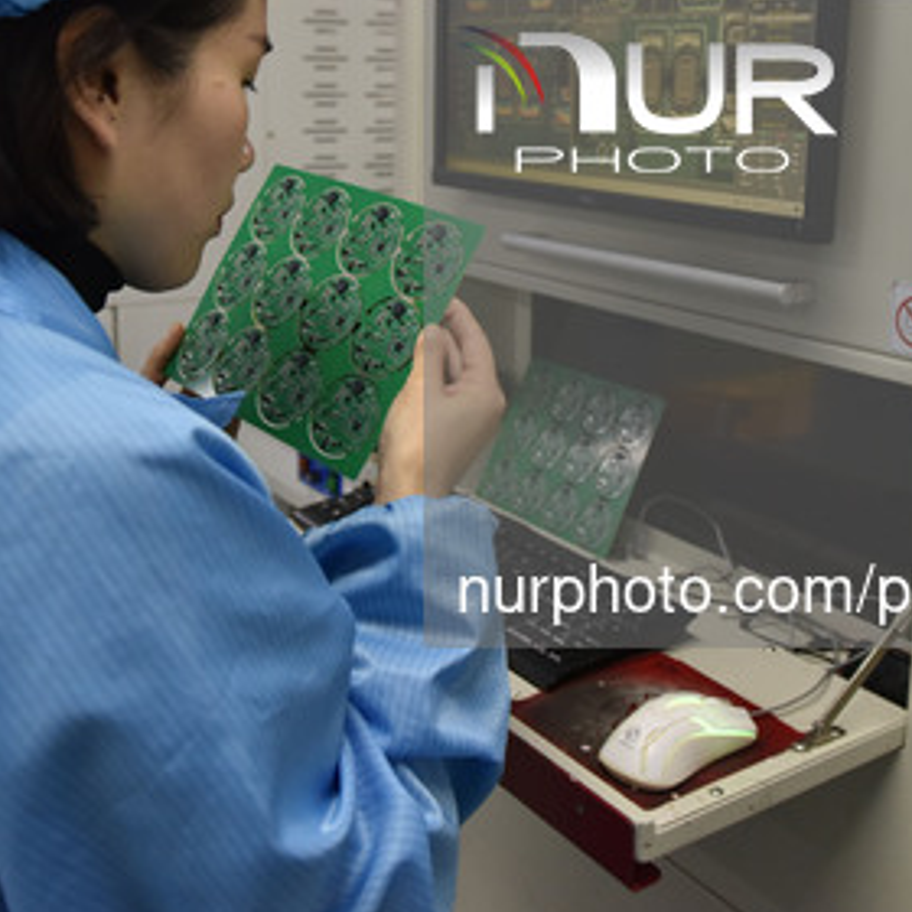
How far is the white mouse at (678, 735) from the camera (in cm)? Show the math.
Opposite edges: (610, 774), (733, 703)
Physical span ≈ 11.9 cm
Apparent span = sqrt((733 - 610)^2 + (774 - 703)^2) = 142 px
Focal length ≈ 1250 px
Distance = focal length * physical span / apparent span = 1250 * 11.9 / 142 = 104.8 cm
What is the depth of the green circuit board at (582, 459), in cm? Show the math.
Opposite edges: (597, 376), (539, 530)
Physical span ≈ 20.1 cm
Apparent span = sqrt((597 - 539)^2 + (530 - 376)^2) = 165 px
Distance = focal length * physical span / apparent span = 1250 * 20.1 / 165 = 152.3 cm
